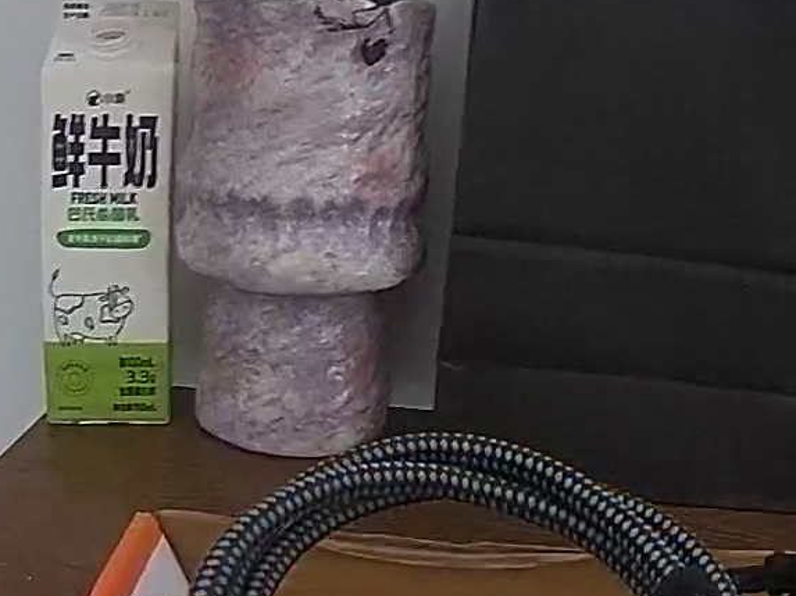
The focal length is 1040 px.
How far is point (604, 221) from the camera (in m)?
0.509
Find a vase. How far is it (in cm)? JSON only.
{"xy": [299, 186], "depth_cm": 49.0}
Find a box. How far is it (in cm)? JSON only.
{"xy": [106, 79], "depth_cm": 50.5}
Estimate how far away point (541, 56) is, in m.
0.489
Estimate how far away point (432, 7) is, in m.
0.515
